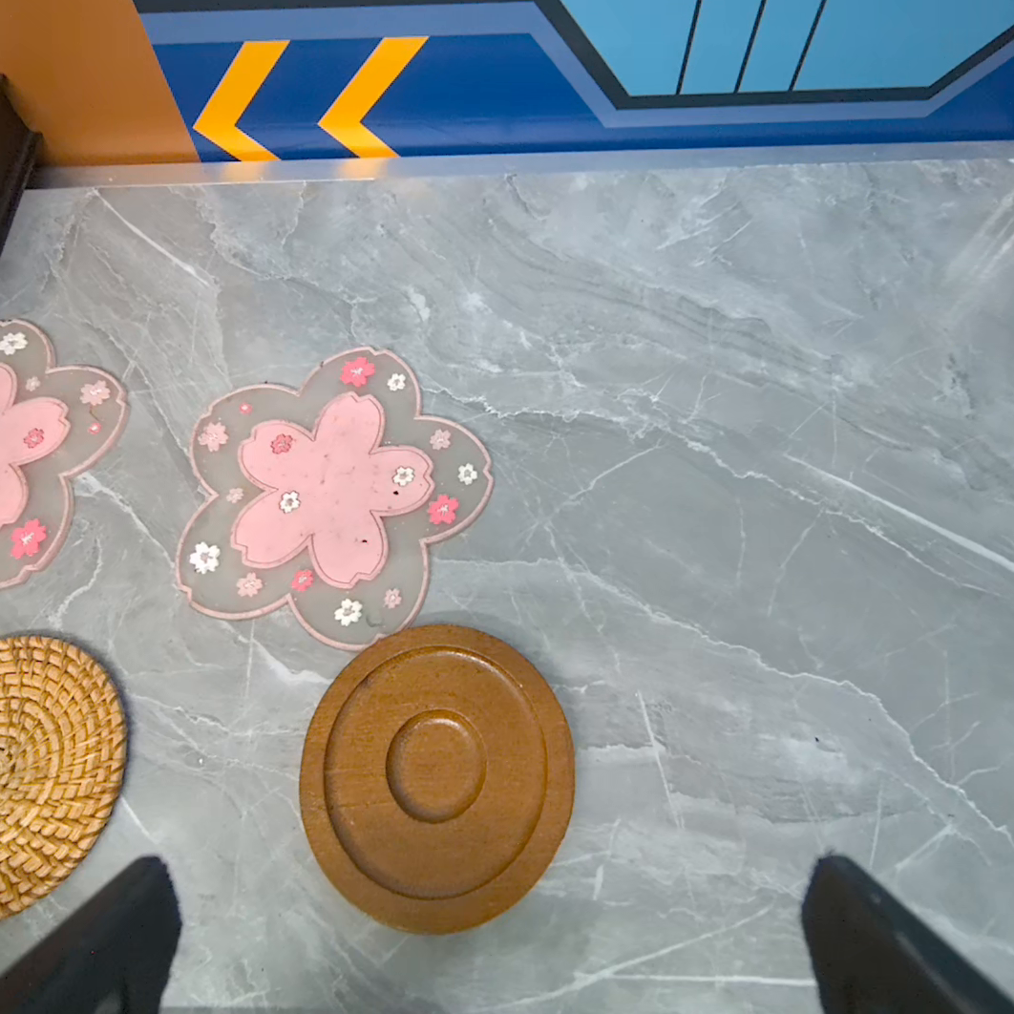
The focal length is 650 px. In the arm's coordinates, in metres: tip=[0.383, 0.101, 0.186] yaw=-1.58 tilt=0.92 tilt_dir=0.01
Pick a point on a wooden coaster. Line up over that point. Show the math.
Wooden coaster: pixel (436, 768)
Spot straight below the gripper: (498, 868)
Offset right in the image ≈ -0.024 m
Offset up in the image ≈ 0.035 m
Image right, in the arm's axes = (cos(yaw), sin(yaw)) = (cos(-1.58), sin(-1.58)) = (-0.009, -1.000)
Image up, in the arm's axes = (-sin(yaw), cos(yaw)) = (1.000, -0.009)
Move = offset right × image right + offset up × image up = -0.024 × (-0.009, -1.000) + 0.035 × (1.000, -0.009) = (0.035, 0.024) m
Goal = tip + move = (0.383, 0.101) + (0.035, 0.024) = (0.418, 0.125) m
Distance to move = √(0.035² + 0.024²) = 0.042 m
Already lined up (within 0.02 m)? 0.042 ≥ 0.02, so no
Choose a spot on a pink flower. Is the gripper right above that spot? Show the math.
Pink flower: pixel (328, 485)
Spot straight below the gripper: (498, 868)
Offset right in the image ≈ -0.080 m
Offset up in the image ≈ 0.160 m
Image right, in the arm's axes = (cos(yaw), sin(yaw)) = (cos(-1.58), sin(-1.58)) = (-0.009, -1.000)
Image up, in the arm's axes = (-sin(yaw), cos(yaw)) = (1.000, -0.009)
Move = offset right × image right + offset up × image up = -0.080 × (-0.009, -1.000) + 0.160 × (1.000, -0.009) = (0.161, 0.079) m
Goal = tip + move = (0.383, 0.101) + (0.161, 0.079) = (0.544, 0.180) m
Distance to move = √(0.161² + 0.079²) = 0.179 m
Lined up (within 0.02 m)? 0.179 ≥ 0.02, so no
